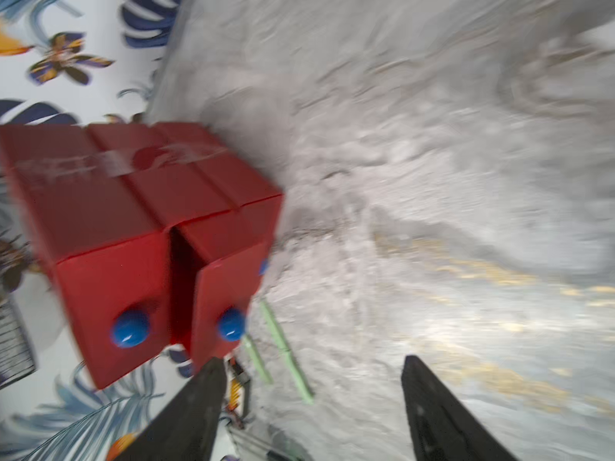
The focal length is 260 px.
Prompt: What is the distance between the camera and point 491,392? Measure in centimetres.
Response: 22.9cm

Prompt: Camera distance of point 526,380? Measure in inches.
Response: 8.2in

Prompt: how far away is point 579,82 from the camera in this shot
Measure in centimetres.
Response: 14.6cm

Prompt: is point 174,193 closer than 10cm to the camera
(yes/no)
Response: no

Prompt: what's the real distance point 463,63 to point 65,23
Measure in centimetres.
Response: 52.7cm

